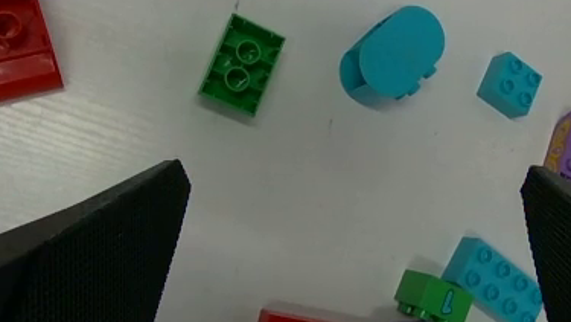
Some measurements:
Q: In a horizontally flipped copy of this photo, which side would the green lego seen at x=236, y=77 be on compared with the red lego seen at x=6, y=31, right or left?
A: left
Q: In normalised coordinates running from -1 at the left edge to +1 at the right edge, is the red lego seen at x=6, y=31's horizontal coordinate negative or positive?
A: negative
